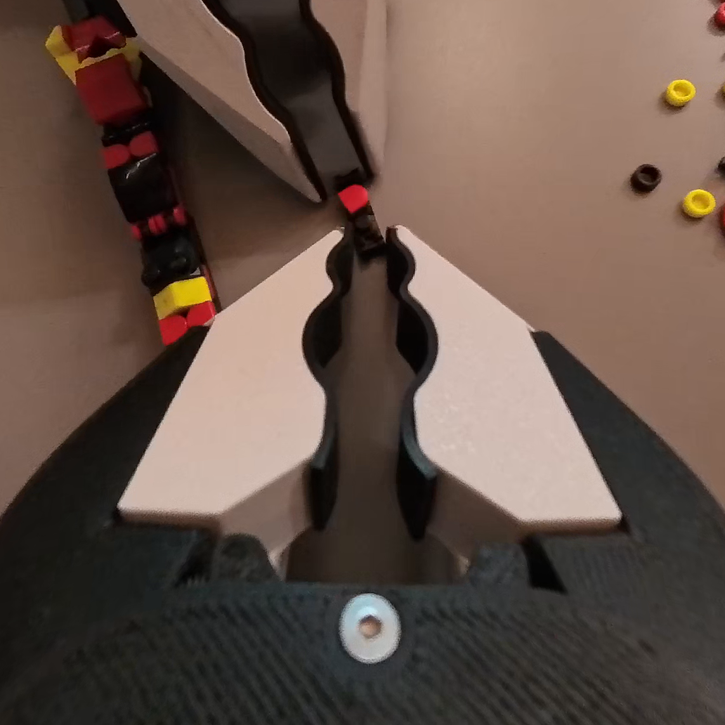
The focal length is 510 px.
Operator: Report the depth value at the surface at (406,651). I need it in millimeters.
Robot: 54
Operator: distance from the surface at (19,526) to the surface at (58,670)? I need it in millimeters.
Robot: 22
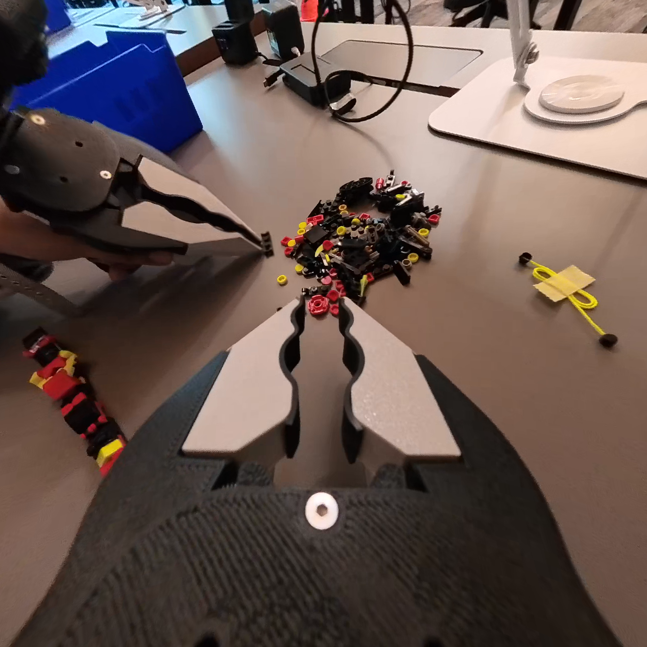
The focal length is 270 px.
Operator: Report the depth value at the surface at (554,105). I need it in millimeters.
Robot: 246
Operator: distance from the round red stud plate located at (317,305) to the surface at (177,382)? I need it in millimeters.
Robot: 117
